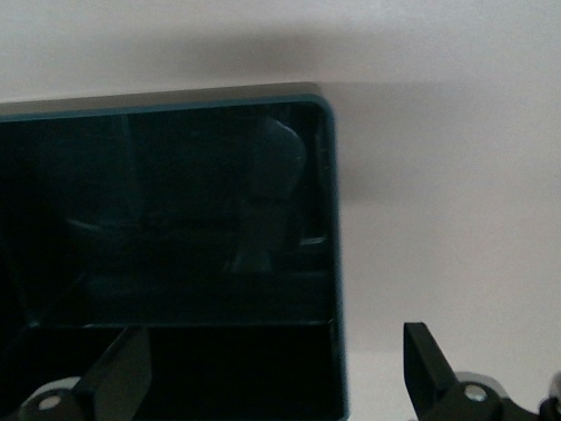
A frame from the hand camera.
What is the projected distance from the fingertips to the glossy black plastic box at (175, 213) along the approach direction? 20.7cm
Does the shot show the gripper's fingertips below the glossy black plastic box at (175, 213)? Yes
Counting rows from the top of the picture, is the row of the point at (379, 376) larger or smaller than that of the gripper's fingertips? Larger
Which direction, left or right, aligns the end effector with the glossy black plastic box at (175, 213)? Left
